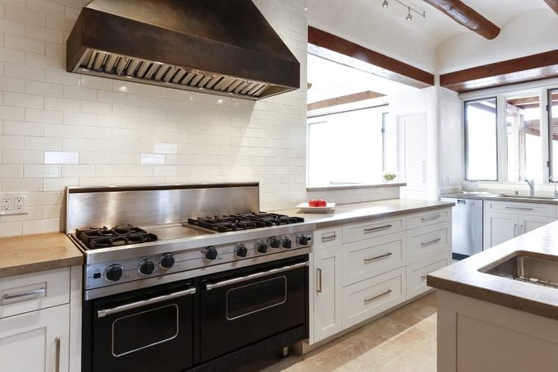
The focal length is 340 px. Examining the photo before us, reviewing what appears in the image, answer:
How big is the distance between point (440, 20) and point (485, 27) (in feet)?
1.81

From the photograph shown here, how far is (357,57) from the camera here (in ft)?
12.5

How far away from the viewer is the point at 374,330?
2688 millimetres

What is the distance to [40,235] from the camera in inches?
71.0

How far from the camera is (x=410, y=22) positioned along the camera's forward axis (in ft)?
14.1

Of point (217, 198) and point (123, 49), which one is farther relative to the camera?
point (217, 198)

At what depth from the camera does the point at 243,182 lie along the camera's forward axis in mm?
2621

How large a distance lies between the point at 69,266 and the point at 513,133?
5731 millimetres

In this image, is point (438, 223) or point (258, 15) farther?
point (438, 223)

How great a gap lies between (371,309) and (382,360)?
18.2 inches

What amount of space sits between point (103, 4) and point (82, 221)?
43.9 inches

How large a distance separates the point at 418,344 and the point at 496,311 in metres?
1.70

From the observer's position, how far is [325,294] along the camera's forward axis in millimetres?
2355

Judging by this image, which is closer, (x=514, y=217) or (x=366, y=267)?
(x=366, y=267)

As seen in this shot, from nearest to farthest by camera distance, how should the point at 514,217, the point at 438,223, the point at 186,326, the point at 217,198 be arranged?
the point at 186,326, the point at 217,198, the point at 438,223, the point at 514,217

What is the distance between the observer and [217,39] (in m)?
1.89

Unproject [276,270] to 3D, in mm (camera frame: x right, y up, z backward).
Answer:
(-12, -507, -2061)

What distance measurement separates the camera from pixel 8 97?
1728 mm

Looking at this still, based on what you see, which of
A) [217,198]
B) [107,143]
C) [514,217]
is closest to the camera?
[107,143]

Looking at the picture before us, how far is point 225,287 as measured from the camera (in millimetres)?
1842

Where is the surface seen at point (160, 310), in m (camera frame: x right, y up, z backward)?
(-0.56, -0.59, -1.63)

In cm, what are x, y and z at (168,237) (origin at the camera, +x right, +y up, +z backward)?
(-57, -27, -176)

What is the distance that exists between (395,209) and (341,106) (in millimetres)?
4237
